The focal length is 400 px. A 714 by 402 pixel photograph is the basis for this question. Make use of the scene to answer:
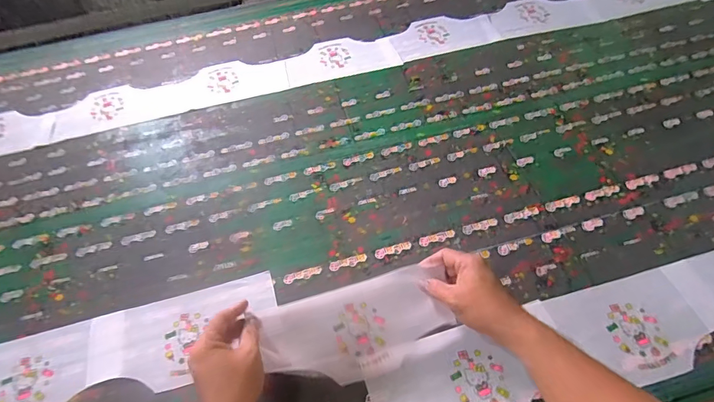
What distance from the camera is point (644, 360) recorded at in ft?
1.855

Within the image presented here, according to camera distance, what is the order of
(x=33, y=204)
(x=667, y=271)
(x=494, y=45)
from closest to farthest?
(x=667, y=271), (x=33, y=204), (x=494, y=45)

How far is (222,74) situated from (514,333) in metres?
0.828

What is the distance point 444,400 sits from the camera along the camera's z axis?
1.766 feet

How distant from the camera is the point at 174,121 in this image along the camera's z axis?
0.857 metres

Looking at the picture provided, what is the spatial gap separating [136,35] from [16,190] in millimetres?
529

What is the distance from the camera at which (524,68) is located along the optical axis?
0.916 m

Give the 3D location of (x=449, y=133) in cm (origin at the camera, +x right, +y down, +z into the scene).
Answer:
(18.4, -13.5, 80.6)

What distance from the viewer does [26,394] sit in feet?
1.855

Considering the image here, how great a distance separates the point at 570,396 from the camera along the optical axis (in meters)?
0.419

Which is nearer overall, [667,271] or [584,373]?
[584,373]

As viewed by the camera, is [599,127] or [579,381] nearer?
[579,381]

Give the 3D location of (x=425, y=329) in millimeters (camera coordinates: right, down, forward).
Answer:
(96, 181, 569)

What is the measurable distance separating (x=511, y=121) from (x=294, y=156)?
444 mm

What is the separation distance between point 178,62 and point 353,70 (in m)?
0.437

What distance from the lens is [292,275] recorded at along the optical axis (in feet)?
2.115

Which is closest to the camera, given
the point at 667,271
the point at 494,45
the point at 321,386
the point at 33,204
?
the point at 321,386

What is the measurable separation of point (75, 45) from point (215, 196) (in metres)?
0.762

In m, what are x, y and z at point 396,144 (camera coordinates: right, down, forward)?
(0.078, -0.113, 0.796)

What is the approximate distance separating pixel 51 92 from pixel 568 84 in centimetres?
119.9

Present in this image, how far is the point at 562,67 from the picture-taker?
2.992 ft

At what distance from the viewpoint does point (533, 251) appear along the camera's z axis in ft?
2.148

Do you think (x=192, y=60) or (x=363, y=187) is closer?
(x=363, y=187)
